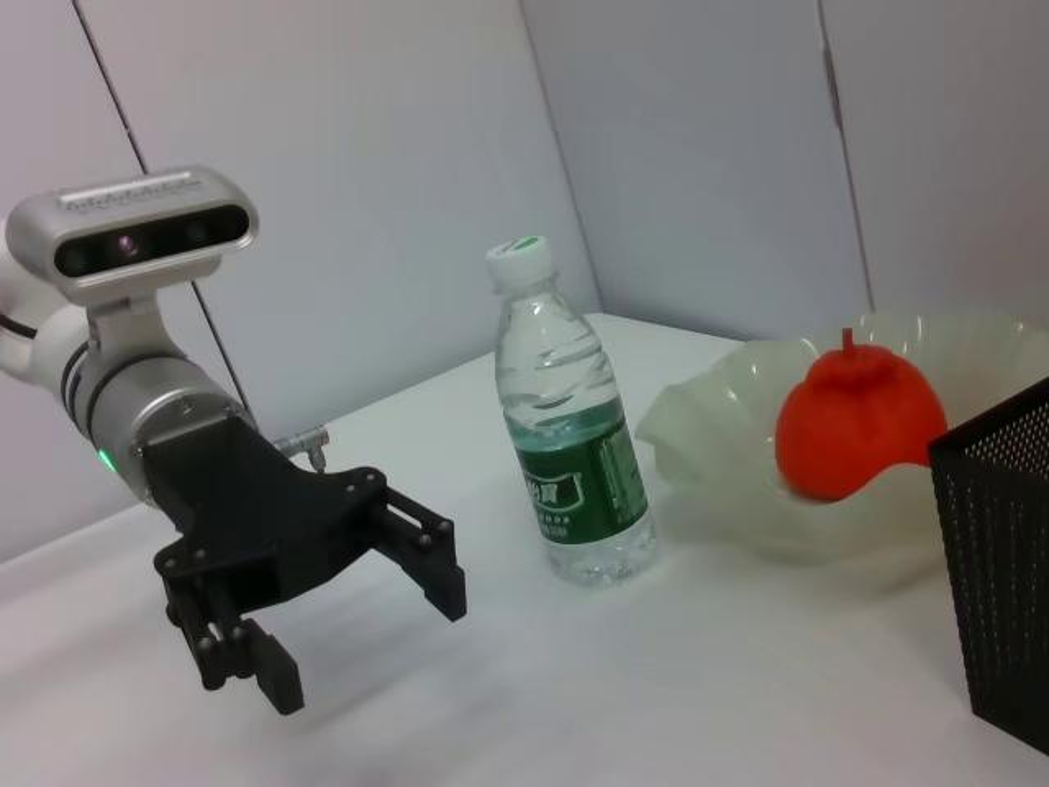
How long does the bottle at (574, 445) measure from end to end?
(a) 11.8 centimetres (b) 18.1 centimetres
b
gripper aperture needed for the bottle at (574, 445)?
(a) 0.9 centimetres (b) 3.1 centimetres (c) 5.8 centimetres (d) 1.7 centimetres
c
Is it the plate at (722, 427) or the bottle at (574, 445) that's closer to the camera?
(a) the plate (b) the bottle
b
